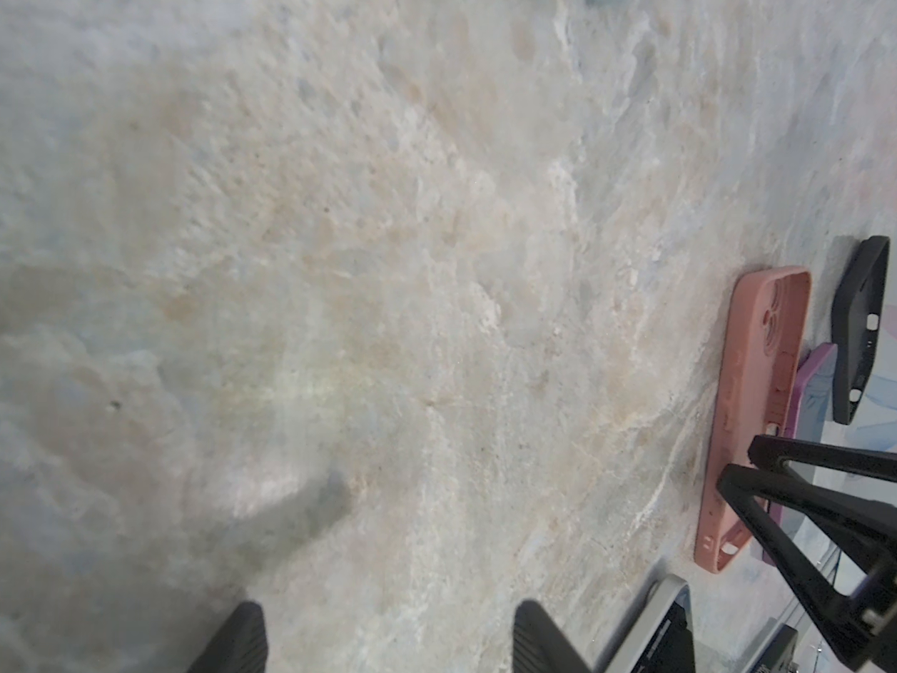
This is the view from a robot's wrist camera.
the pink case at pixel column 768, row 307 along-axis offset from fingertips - 16.7 centimeters
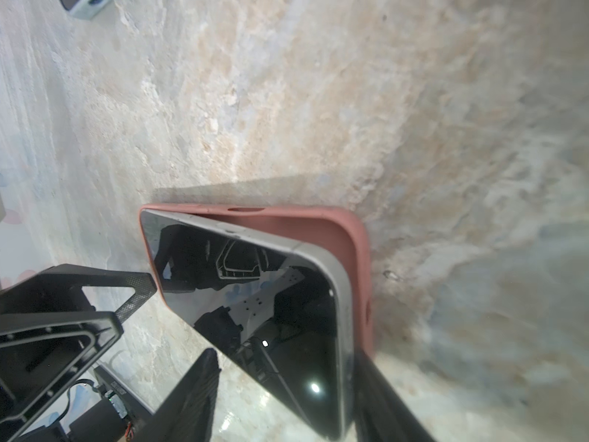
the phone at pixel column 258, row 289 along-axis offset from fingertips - 1.7 centimeters
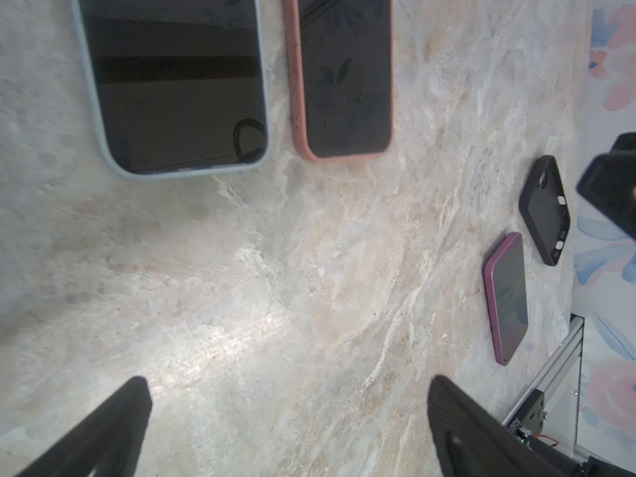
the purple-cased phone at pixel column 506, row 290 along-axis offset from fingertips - 19.2 centimeters
